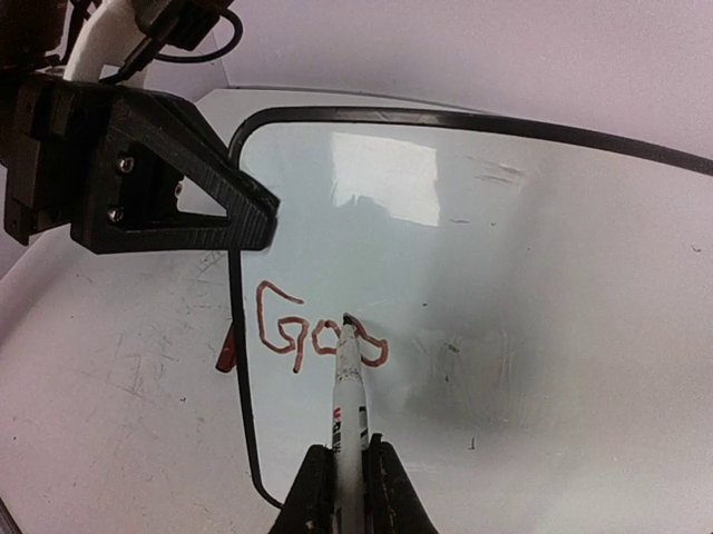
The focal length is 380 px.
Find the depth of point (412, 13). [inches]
19.3 in, roughly.
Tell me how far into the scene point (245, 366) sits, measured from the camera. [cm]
The depth is 16.7 cm.
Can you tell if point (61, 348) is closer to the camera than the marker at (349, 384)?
no
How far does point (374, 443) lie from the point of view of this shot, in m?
The camera is 0.089 m from point (374, 443).
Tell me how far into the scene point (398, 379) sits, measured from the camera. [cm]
The depth is 14.7 cm.
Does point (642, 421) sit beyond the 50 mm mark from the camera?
yes
